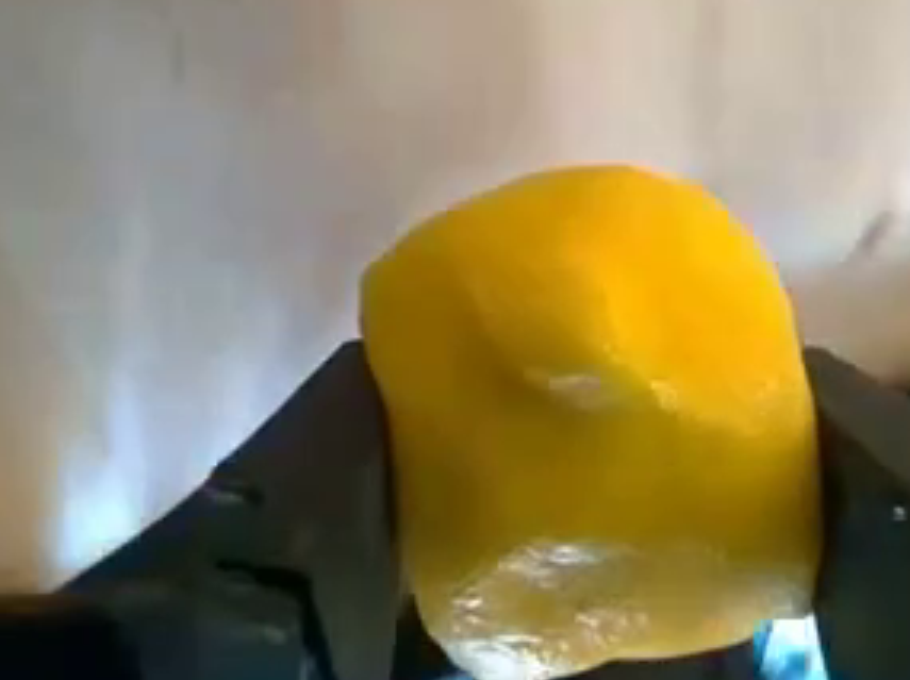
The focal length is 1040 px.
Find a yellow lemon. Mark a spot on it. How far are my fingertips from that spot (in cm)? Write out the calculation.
Where the fingertips would meet: at (599, 396), depth: about 10.9 cm
Yellow lemon: at (592, 416), depth: about 8.1 cm
Ahead = object depth - fingertip depth = 8.1 - 10.9 = -2.8 cm
Right of the fingertips: about -0.3 cm
Down from the fingertips: about -0.3 cm
Straight-line distance = sqrt(ahead^2 + right^2 + down^2) = sqrt((-2.8)^2 + (-0.3)^2 + (-0.3)^2) = 2.8 cm
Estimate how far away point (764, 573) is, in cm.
8.6
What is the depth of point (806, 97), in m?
0.157
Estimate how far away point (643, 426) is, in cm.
8.1
